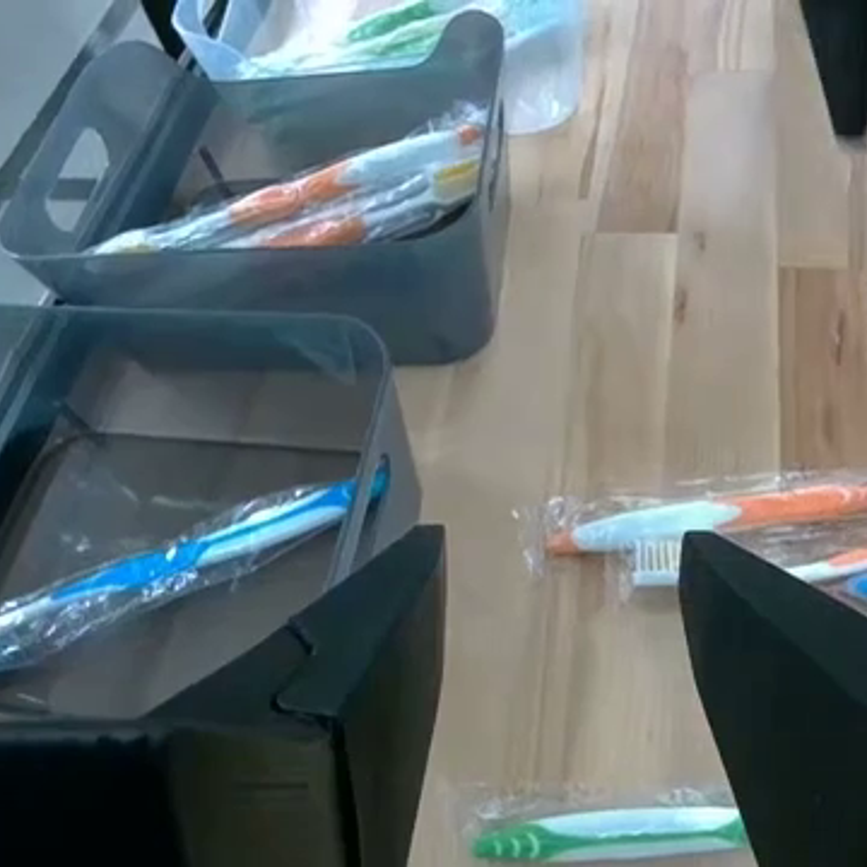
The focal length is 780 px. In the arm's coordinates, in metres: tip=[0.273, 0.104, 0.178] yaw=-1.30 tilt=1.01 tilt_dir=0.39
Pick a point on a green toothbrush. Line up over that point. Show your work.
Green toothbrush: at (649, 832)
Spot straight below the gripper: (637, 821)
Error right in the image ≈ 0.003 m
Error up in the image ≈ -0.003 m
Image right, in the arm's axes = (cos(yaw), sin(yaw)) = (cos(-1.30), sin(-1.30)) = (0.267, -0.964)
Image up, in the arm's axes = (-sin(yaw), cos(yaw)) = (0.964, 0.267)
Move = error right × image right + error up × image up = 0.003 × (0.267, -0.964) + (-0.003) × (0.964, 0.267) = (-0.002, -0.004) m
Goal = tip + move = (0.273, 0.104) + (-0.002, -0.004) = (0.271, 0.100) m
Length of the move = √((-0.002)² + (-0.004)²) = 0.004 m
Lined up before moving (within 0.02 m)? 0.004 < 0.02, so yes
